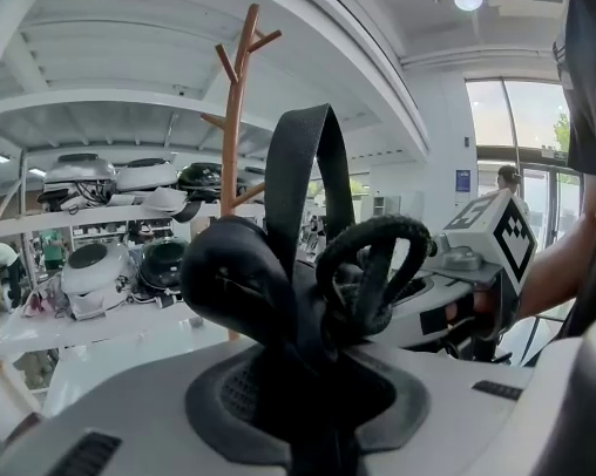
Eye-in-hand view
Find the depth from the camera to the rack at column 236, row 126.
35.9 cm.
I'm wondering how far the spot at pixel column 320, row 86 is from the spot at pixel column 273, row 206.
255.1 cm.
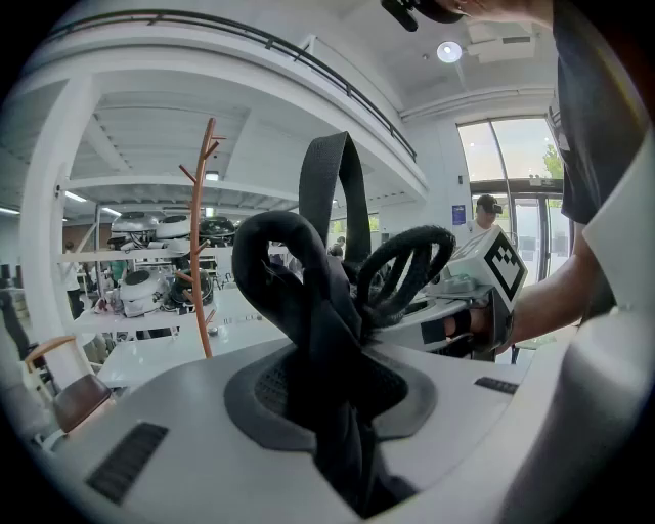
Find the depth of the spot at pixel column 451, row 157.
306.2 cm.
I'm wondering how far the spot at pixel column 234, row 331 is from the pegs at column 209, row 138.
159.7 cm.
